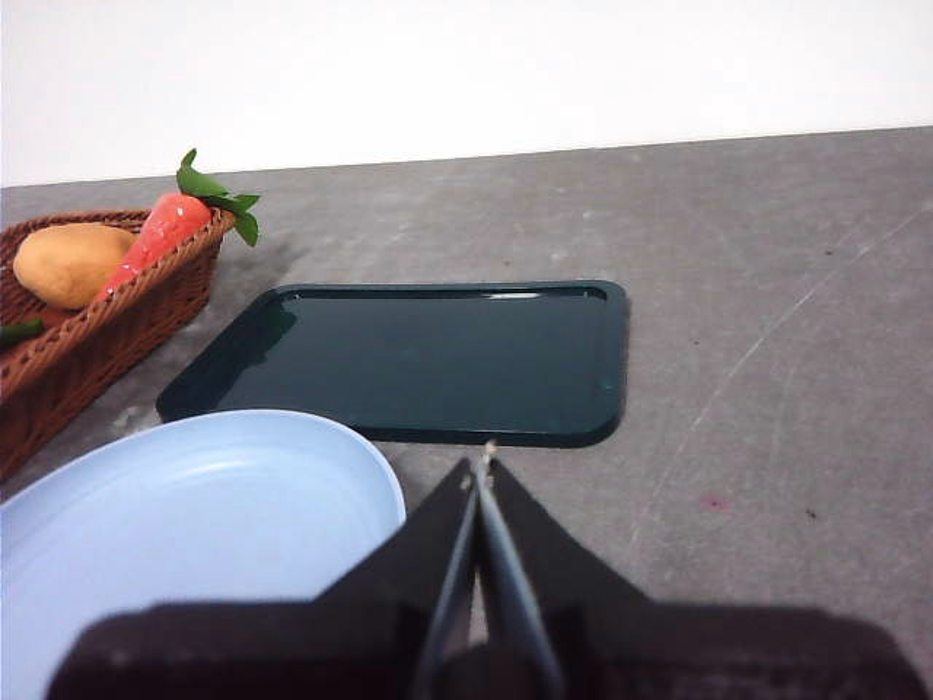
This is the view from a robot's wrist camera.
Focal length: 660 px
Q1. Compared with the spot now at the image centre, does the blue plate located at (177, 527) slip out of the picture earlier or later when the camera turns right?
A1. earlier

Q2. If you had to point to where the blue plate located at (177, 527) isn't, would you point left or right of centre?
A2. right

